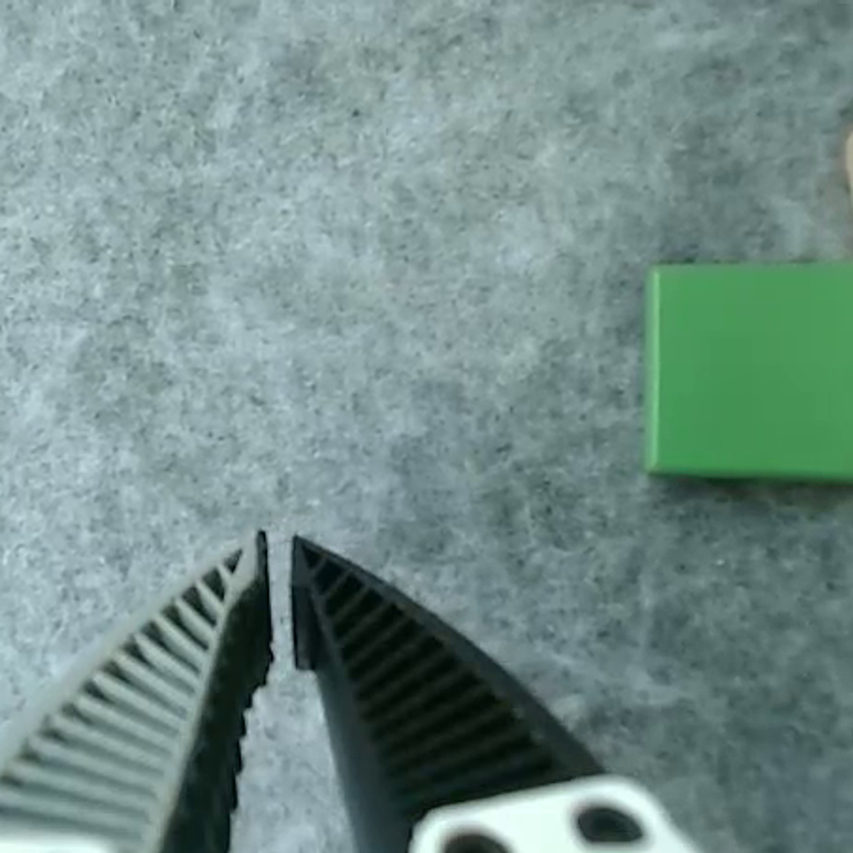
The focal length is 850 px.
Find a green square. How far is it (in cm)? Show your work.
Pixel: (769, 370)
Opposite edges: (768, 264), (768, 477)
Size in pixels = 477 - 264 = 213 px
Actual size ≈ 3.3 cm
Depth = focal length * actual size / size in pixels = 850 * 3.3 / 213 = 13.2 cm
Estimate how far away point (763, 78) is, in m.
0.141
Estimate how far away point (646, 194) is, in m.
0.143
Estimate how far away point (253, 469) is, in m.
0.153
